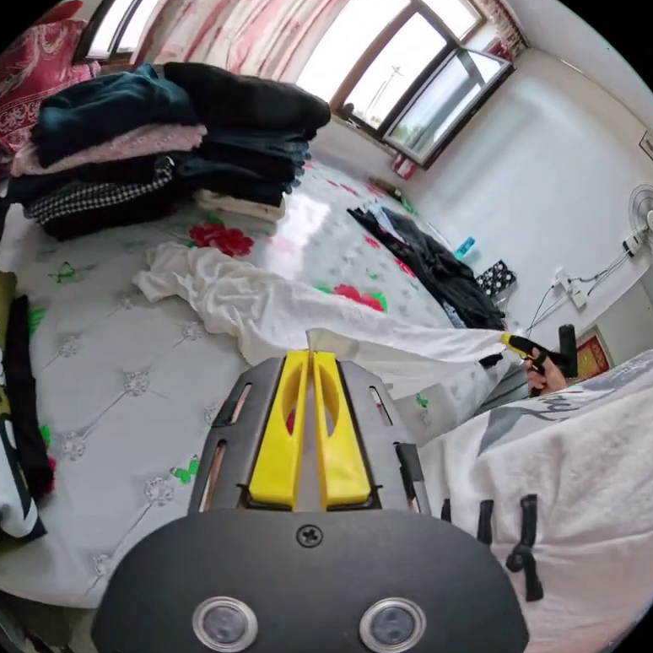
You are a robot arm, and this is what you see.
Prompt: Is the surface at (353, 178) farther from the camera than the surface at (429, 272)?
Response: Yes

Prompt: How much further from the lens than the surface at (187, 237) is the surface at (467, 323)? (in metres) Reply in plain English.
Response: Taking the surface at (187, 237) as the reference, the surface at (467, 323) is farther away by 0.57 m.

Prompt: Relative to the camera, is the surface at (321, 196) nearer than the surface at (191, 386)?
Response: No

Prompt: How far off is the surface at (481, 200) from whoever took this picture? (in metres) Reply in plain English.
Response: The image puts the surface at (481, 200) at a depth of 2.15 m.

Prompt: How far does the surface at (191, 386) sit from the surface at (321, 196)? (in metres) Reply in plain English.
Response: The segment joining the surface at (321, 196) and the surface at (191, 386) has a length of 1.31 m.

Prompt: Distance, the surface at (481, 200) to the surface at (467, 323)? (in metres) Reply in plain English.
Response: The distance separating the surface at (481, 200) and the surface at (467, 323) is roughly 2.00 m.

